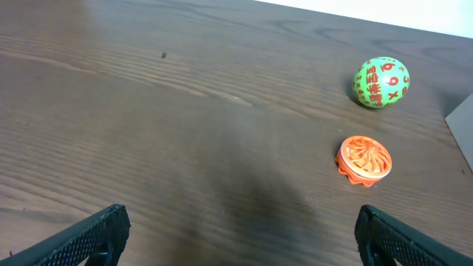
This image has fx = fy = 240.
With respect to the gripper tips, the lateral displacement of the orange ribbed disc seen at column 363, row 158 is 12.8 cm right.
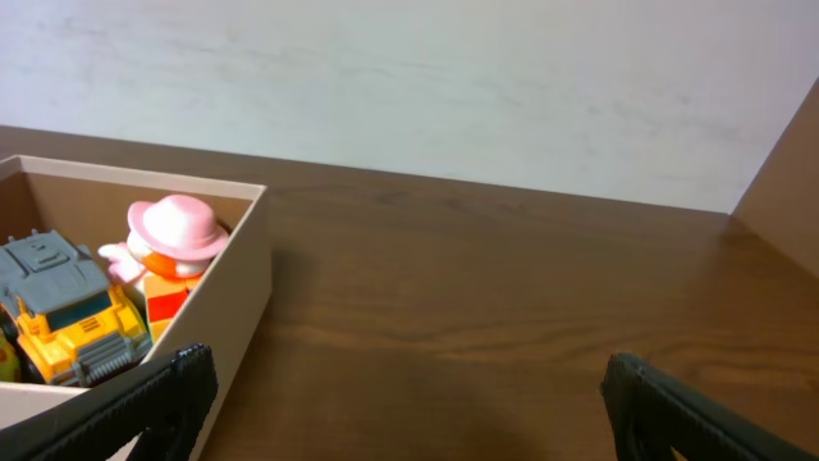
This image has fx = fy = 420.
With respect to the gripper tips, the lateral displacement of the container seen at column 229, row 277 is 10.7 cm left.
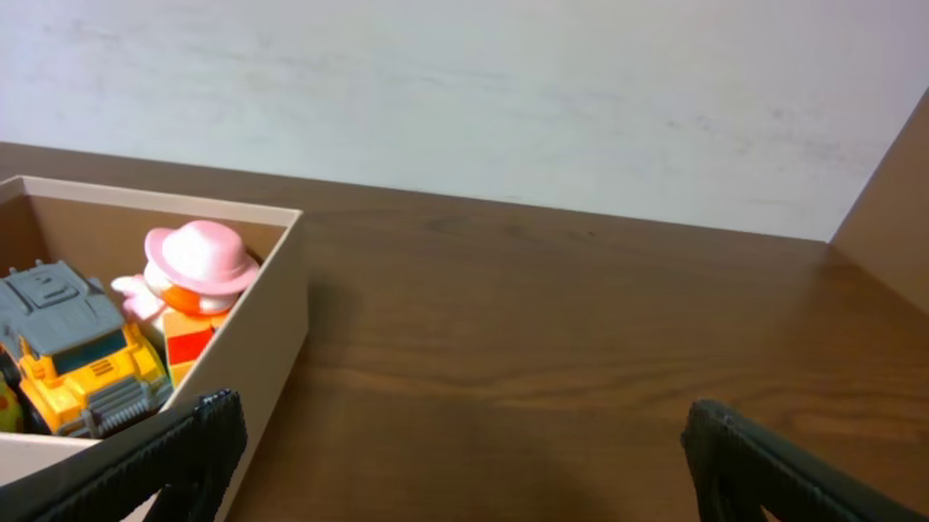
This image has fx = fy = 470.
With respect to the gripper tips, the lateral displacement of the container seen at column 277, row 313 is 10.9 cm left.
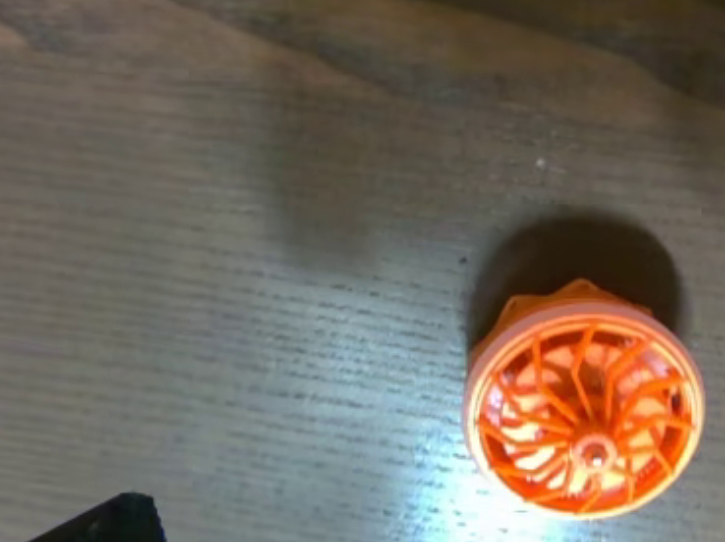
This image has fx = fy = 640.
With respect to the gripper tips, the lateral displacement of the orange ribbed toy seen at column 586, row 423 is 2.8 cm right.
